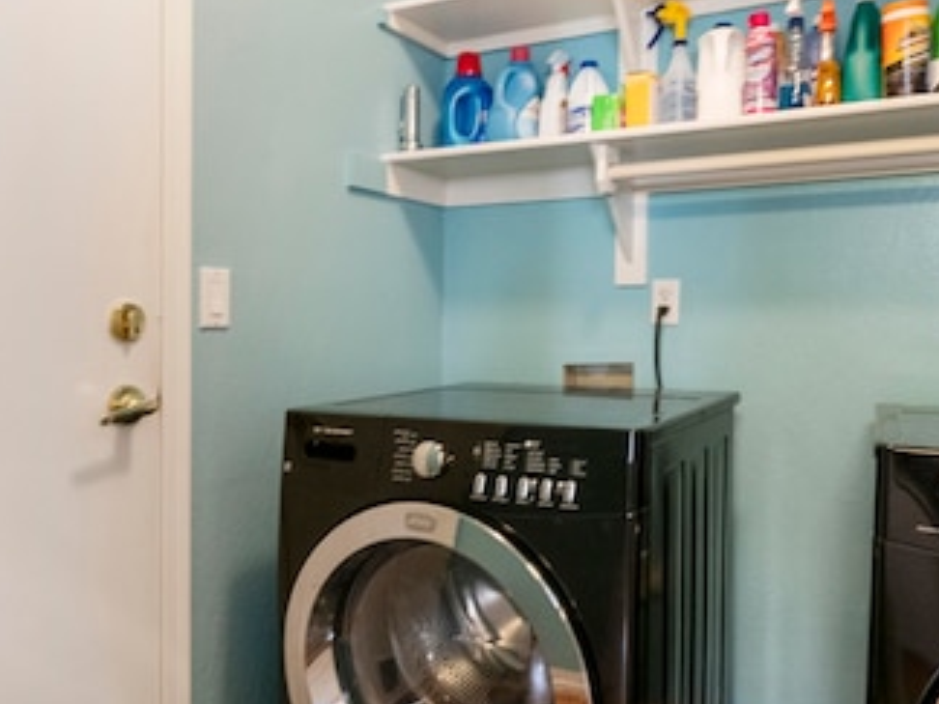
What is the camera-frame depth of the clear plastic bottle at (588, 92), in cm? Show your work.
Opposite edges: (599, 66), (568, 132)
Physical size across the view ≈ 17.7 cm
Size in the image = √((599 - 568)² + (132 - 66)²) = 73 px
Focal length ≈ 750 px
Distance from the camera = focal length · physical size / size in the image = 750 · 17.7 / 73 = 181.8 cm
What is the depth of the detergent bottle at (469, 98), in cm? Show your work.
Opposite edges: (468, 51), (463, 145)
Physical size across the view ≈ 23.7 cm
Size in the image = √((468 - 463)² + (145 - 51)²) = 94 px
Distance from the camera = focal length · physical size / size in the image = 750 · 23.7 / 94 = 189.1 cm
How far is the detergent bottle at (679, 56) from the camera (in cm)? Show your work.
Opposite edges: (673, 0), (677, 122)
Physical size across the view ≈ 27.4 cm
Size in the image = √((677 - 673)² + (122 - 0)²) = 122 px
Distance from the camera = focal length · physical size / size in the image = 750 · 27.4 / 122 = 168.4 cm
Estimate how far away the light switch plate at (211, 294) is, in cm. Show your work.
Opposite edges: (214, 265), (213, 330)
Physical size across the view ≈ 12.1 cm
Size in the image = √((214 - 213)² + (330 - 265)²) = 65 px
Distance from the camera = focal length · physical size / size in the image = 750 · 12.1 / 65 = 139.6 cm
